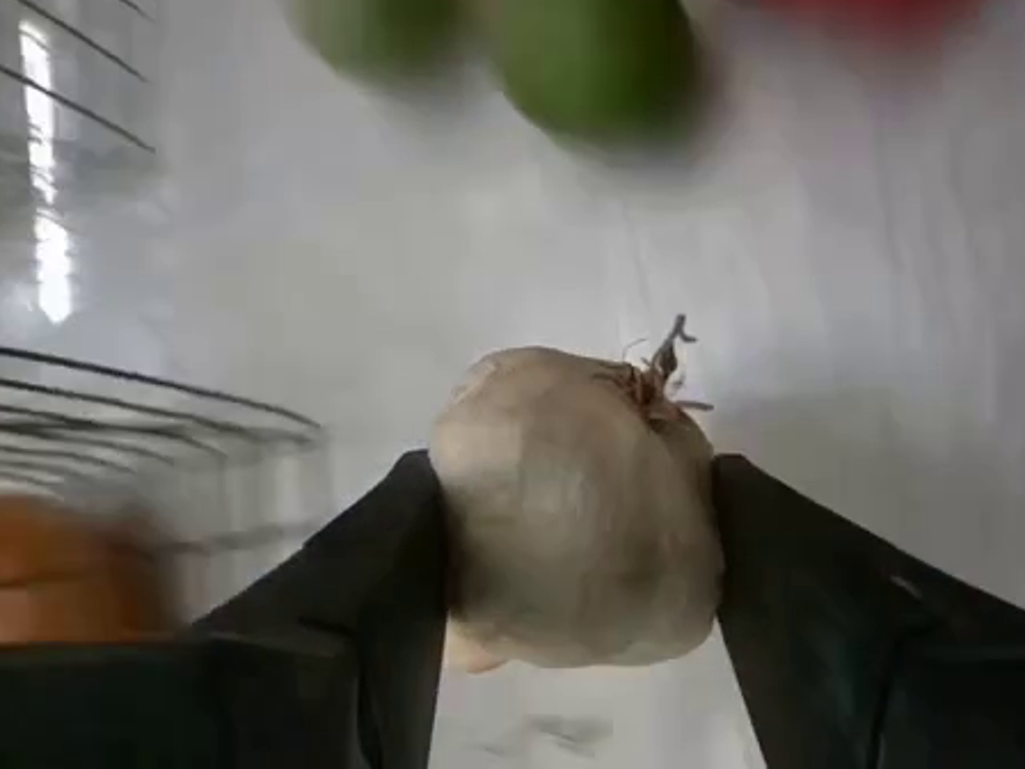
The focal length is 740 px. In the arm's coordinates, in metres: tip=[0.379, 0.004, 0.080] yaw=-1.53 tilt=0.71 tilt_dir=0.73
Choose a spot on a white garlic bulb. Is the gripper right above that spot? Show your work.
White garlic bulb: at (577, 506)
Spot straight below the gripper: (578, 493)
Gap right in the picture: about 0.007 m
Gap up in the picture: about -0.002 m
Picture right, in the arm's axes = (cos(yaw), sin(yaw)) = (cos(-1.53), sin(-1.53)) = (0.041, -0.999)
Picture up, in the arm's axes = (-sin(yaw), cos(yaw)) = (0.999, 0.041)
Move = gap right * picture right + gap up * picture up = 0.007 * (0.041, -0.999) + (-0.002) * (0.999, 0.041) = (-0.002, -0.007) m
New position = tip + move = (0.379, 0.004) + (-0.002, -0.007) = (0.377, -0.003) m
Distance to move = sqrt((-0.002)^2 + (-0.007)^2) = 0.007 m
Lined up (within 0.02 m)? 0.007 < 0.02, so yes
